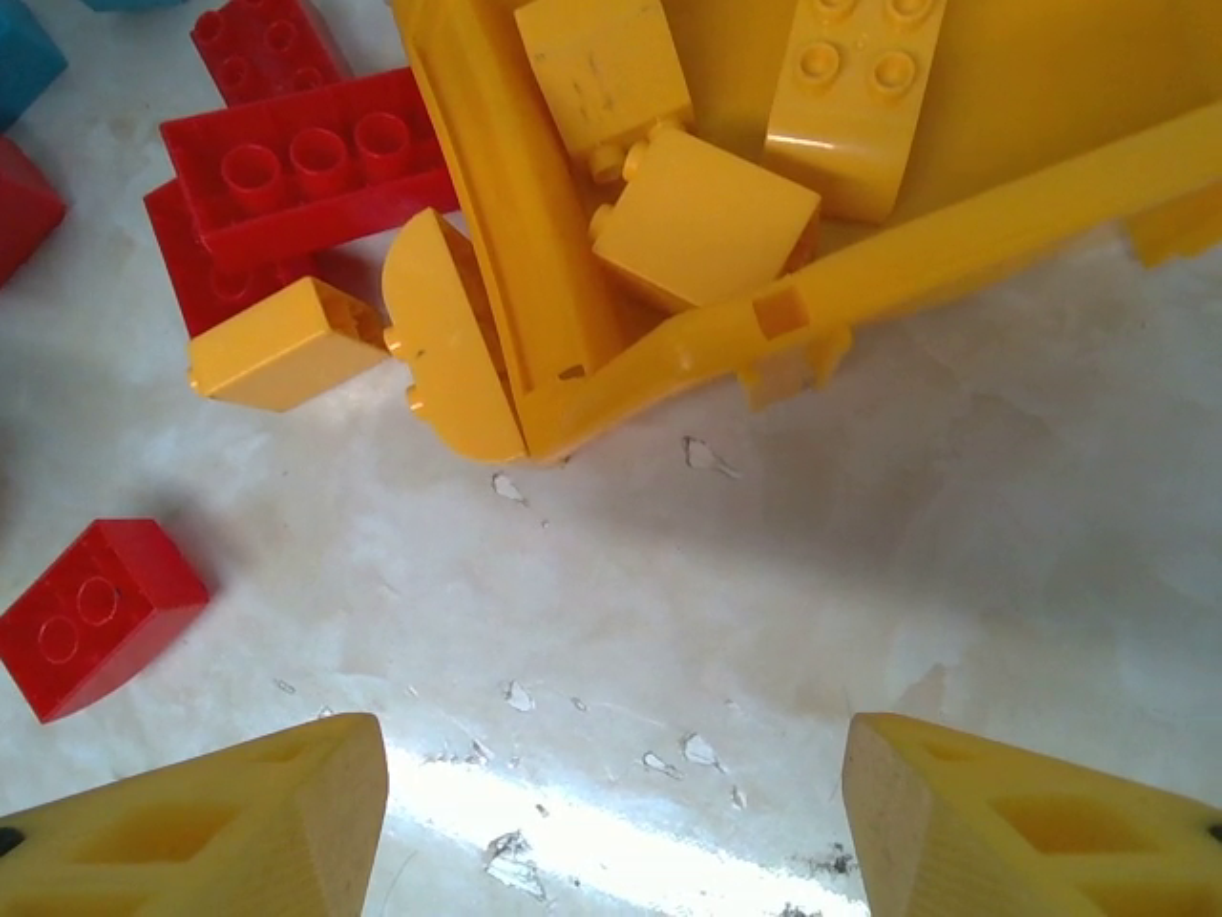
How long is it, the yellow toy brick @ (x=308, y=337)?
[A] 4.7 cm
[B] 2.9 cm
[A] 4.7 cm
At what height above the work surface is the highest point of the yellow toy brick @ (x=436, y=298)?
3.2 cm
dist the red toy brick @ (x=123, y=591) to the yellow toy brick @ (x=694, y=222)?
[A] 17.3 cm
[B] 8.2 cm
[A] 17.3 cm
